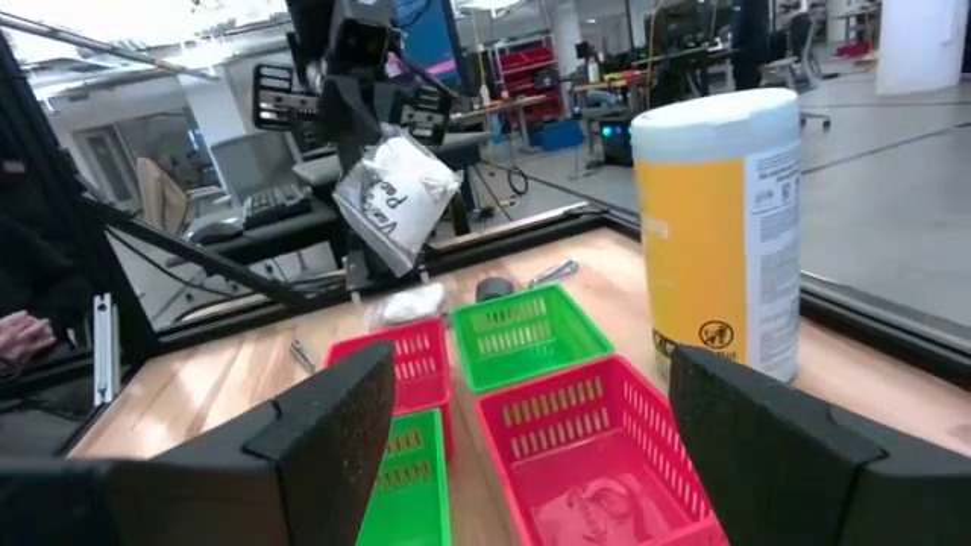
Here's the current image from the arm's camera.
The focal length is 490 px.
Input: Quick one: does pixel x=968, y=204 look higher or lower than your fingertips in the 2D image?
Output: higher
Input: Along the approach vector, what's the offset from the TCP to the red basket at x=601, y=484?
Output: roughly 16.1 centimetres
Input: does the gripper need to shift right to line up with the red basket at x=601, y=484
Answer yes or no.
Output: yes
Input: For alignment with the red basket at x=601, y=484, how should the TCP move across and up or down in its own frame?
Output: 6.6 centimetres to the right, 19.0 centimetres down
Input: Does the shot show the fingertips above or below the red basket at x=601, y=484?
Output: above
